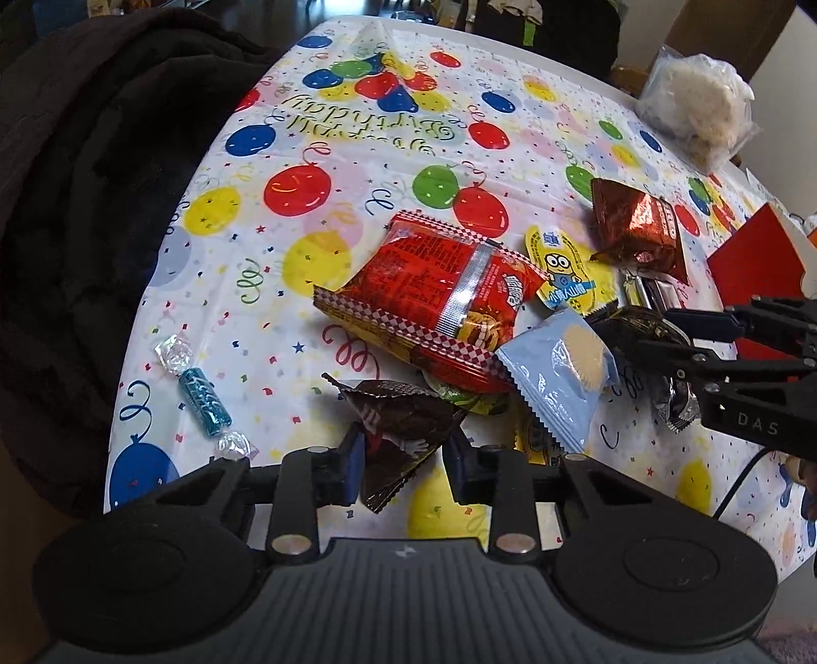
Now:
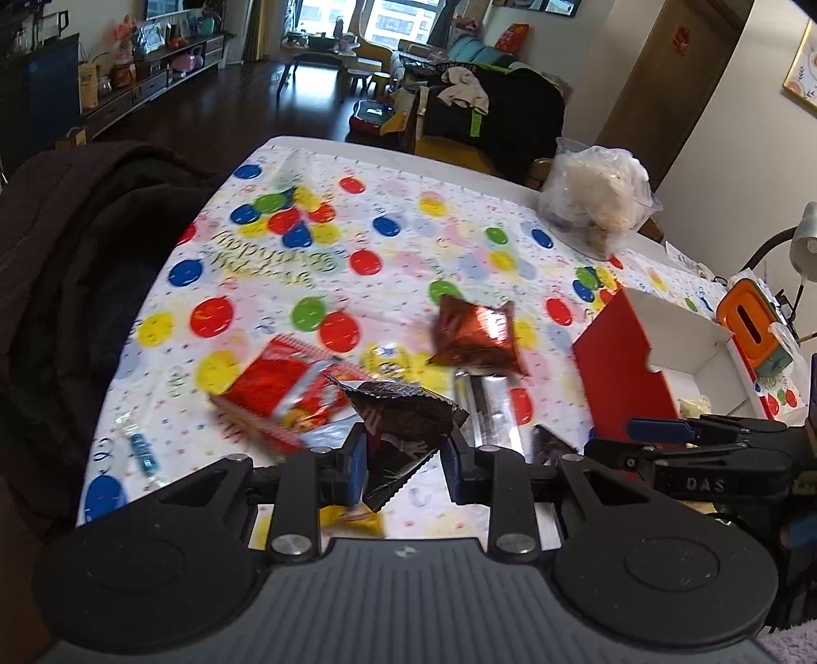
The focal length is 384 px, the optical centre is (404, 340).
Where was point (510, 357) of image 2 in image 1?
[672, 261]
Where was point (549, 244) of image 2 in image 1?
[658, 148]
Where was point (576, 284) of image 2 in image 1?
[691, 194]
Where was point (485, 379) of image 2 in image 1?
[656, 284]
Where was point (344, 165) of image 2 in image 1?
[429, 41]
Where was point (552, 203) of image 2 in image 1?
[656, 106]
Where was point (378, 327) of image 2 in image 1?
[526, 209]
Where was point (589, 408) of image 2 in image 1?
hidden
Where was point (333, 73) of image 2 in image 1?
out of view
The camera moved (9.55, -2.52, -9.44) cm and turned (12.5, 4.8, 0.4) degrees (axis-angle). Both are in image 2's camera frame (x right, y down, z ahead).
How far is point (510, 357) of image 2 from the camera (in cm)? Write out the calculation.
Match in image 1: (672, 261)
Lens distortion: too large to triangulate
Depth: about 36.7 cm
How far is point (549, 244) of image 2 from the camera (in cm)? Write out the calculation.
Match in image 1: (658, 148)
Lens distortion: too large to triangulate
Depth: about 60.6 cm
